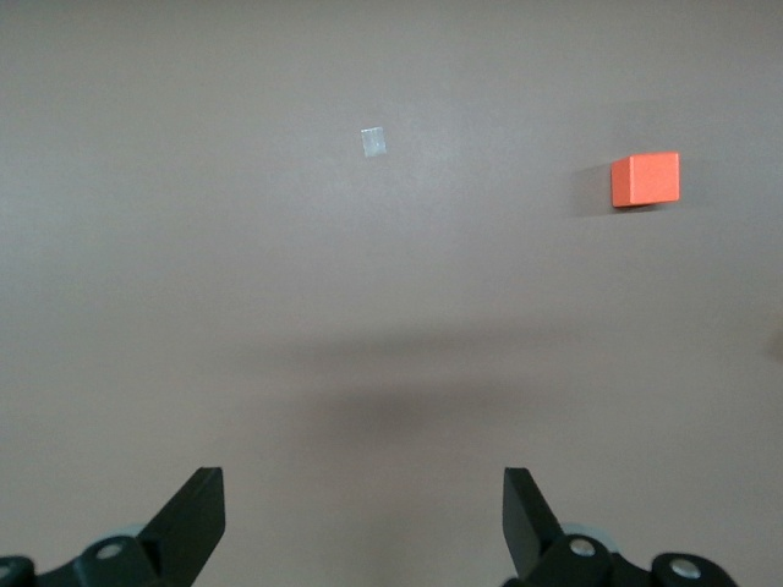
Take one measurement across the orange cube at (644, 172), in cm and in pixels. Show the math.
Physical span ≈ 5.0 cm
Edges: (643, 154), (647, 204)
Span in the image = sqrt((647 - 643)^2 + (204 - 154)^2) = 50 px
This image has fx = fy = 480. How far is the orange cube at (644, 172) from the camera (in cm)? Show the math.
Depth = focal length * physical span / span in the image = 480 * 5.0 / 50 = 48.0 cm
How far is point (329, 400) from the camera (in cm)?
56.1
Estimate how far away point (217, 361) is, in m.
0.560
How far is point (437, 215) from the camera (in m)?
0.529
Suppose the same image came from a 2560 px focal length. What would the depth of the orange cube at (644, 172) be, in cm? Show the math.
Depth = focal length * physical span / span in the image = 2560 * 5.0 / 50 = 256.0 cm
